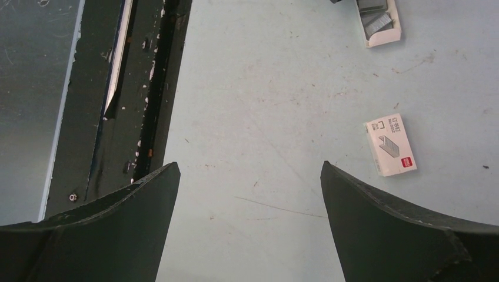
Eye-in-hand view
Prompt: Longest visible extent of the white box at column 387, row 136? In metres, please. Return JSON.
Response: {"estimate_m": 0.053}

Prompt: How far back from the lens is the white box at column 387, row 136? In metres, please. Return JSON.
Response: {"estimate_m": 0.235}

